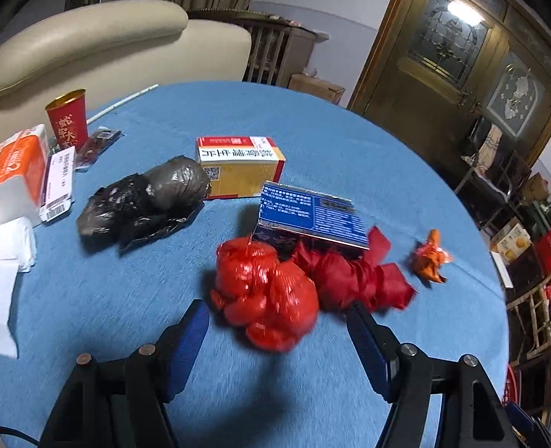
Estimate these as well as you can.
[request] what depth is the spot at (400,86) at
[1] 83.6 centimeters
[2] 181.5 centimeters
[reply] 2
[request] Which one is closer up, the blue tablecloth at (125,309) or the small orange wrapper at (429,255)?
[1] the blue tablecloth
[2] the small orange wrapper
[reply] 1
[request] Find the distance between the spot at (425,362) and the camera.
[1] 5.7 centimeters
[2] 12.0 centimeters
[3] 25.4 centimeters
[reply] 1
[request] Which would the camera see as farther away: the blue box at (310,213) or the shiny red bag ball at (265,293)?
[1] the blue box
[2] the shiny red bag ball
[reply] 1
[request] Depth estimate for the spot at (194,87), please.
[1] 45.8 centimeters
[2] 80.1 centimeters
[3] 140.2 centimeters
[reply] 1
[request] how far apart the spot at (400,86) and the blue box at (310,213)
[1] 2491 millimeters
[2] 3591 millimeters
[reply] 1
